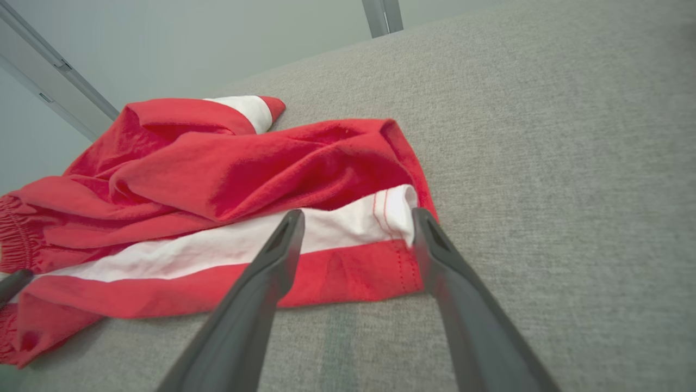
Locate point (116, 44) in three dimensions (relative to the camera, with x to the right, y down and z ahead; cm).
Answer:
(-61.2, -40.6, 68.3)

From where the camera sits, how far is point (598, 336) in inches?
3.34

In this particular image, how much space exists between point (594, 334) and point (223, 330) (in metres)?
0.115

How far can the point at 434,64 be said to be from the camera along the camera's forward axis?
209 millimetres

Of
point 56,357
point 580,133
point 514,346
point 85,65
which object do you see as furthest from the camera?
point 85,65

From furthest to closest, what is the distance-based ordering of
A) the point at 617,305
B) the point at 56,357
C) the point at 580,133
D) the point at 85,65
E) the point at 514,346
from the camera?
1. the point at 85,65
2. the point at 56,357
3. the point at 580,133
4. the point at 617,305
5. the point at 514,346

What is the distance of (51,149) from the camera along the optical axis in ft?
2.563

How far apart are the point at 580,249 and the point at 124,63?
103.1 centimetres

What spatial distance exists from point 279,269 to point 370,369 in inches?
2.29

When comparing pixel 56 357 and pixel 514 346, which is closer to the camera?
pixel 514 346

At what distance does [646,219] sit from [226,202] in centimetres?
18.8

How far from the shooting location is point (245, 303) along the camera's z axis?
0.224ft

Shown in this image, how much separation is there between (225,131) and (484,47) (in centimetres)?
20.3

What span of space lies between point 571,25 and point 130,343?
358 mm

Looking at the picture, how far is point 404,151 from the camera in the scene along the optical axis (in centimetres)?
13.7

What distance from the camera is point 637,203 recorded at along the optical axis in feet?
0.333

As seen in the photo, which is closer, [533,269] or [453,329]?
[453,329]

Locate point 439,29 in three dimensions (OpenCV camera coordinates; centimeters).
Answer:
(8.8, -15.9, 25.0)

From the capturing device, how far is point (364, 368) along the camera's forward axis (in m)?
0.104

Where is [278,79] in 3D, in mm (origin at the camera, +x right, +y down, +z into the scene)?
(-79, -138, 314)

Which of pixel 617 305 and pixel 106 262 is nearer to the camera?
pixel 617 305

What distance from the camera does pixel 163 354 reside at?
0.138 m

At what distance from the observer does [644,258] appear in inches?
3.59
